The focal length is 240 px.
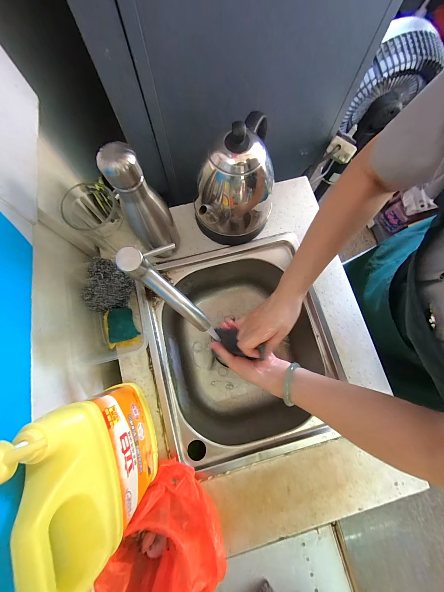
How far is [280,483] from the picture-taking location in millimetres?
385

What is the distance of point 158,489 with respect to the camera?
1.118 feet

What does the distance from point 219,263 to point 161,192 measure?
11.04 inches

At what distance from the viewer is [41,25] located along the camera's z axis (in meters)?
0.273

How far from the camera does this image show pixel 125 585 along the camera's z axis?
0.986ft

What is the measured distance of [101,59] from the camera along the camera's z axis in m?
0.315

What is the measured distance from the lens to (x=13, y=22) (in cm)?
26.7

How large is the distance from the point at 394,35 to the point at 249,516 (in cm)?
94.1

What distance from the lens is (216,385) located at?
22.41 inches

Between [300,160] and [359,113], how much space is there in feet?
0.602

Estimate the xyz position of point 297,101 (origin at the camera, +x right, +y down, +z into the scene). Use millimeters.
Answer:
(142, -367, 443)

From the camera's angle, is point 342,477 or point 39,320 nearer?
point 39,320

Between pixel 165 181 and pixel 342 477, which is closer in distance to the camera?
pixel 342 477

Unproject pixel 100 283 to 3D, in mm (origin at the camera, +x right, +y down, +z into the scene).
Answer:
(-192, -20, 371)

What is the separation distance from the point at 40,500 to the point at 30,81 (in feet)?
1.619

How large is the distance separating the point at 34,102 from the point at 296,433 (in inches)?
25.03

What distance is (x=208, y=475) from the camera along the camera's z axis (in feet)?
1.240

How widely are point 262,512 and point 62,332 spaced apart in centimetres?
42.1

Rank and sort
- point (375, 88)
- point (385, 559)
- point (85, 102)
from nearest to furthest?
1. point (85, 102)
2. point (375, 88)
3. point (385, 559)

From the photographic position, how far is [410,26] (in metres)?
0.480

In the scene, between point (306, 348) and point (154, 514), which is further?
point (306, 348)

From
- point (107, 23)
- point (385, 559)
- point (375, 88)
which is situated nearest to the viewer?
point (107, 23)

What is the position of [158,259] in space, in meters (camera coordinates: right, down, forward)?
(-0.122, -0.070, 0.452)
